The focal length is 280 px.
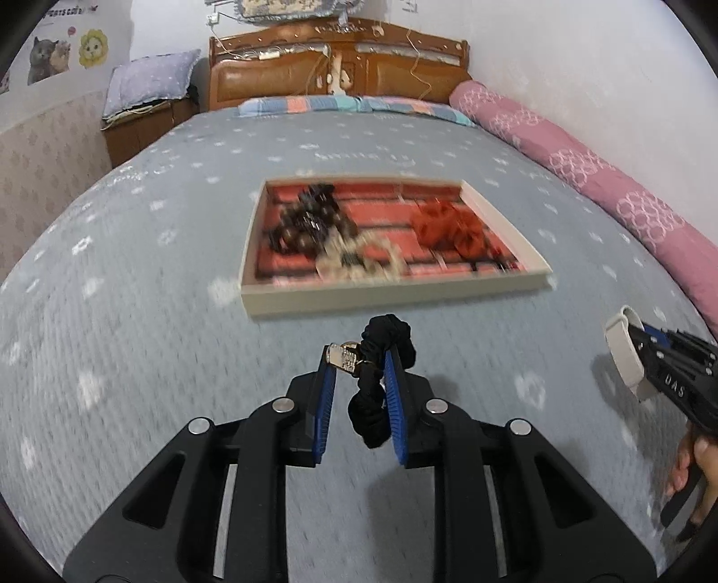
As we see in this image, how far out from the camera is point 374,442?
0.352ft

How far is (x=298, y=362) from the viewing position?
0.20 metres

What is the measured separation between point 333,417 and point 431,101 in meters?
1.90

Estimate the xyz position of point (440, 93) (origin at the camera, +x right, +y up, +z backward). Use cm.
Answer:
(53.5, 126.7, -144.7)

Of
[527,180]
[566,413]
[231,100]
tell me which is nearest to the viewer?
[566,413]

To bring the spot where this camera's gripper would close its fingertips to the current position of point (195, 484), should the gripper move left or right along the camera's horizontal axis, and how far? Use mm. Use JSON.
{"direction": "left", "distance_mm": 35}

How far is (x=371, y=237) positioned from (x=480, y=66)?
1.98 meters

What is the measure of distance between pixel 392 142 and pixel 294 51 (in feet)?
4.26

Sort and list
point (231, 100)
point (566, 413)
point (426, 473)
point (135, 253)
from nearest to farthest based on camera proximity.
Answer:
point (426, 473) → point (566, 413) → point (135, 253) → point (231, 100)

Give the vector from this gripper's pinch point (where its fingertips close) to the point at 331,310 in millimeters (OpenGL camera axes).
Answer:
(-24, 14, -108)

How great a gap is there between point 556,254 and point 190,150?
932 millimetres

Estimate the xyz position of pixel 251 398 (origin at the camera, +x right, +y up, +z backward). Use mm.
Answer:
(-78, -81, -178)

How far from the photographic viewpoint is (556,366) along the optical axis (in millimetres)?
210

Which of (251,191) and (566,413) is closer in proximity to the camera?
(566,413)

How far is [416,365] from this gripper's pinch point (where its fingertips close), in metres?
0.10

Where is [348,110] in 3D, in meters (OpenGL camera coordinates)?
(-0.055, 0.872, -1.185)

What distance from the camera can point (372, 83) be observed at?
142.2 cm

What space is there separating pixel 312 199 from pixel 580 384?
1.210 ft

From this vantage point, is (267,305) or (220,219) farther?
(220,219)

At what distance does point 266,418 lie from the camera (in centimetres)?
6.7

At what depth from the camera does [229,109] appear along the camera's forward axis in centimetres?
122.5

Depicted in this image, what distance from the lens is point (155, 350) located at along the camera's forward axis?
18.9cm

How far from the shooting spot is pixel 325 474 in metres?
0.14

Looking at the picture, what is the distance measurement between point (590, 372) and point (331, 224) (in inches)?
13.61

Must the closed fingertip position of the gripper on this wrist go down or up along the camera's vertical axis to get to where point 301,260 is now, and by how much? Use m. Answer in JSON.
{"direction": "up", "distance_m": 0.061}

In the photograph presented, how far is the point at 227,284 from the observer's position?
0.26 metres

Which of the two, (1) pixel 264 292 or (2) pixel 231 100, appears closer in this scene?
(1) pixel 264 292
